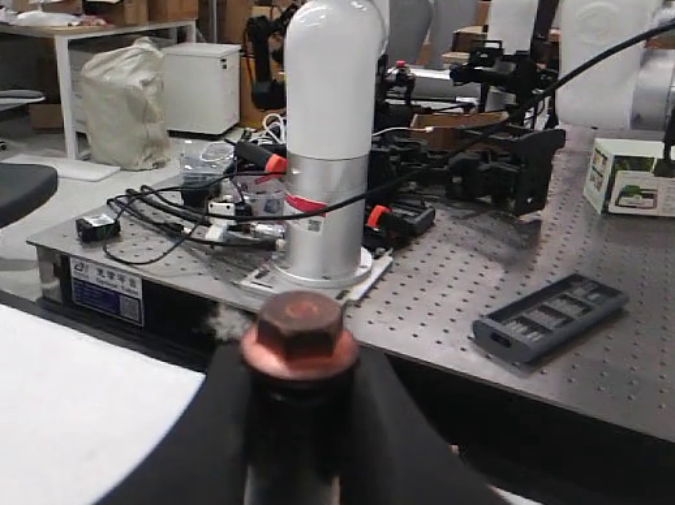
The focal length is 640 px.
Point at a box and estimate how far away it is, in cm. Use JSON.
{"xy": [627, 182], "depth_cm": 94.9}
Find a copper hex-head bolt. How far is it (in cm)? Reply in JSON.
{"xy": [297, 341], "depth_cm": 10.7}
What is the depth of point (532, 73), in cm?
115.6
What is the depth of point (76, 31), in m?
3.429
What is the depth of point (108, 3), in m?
3.758
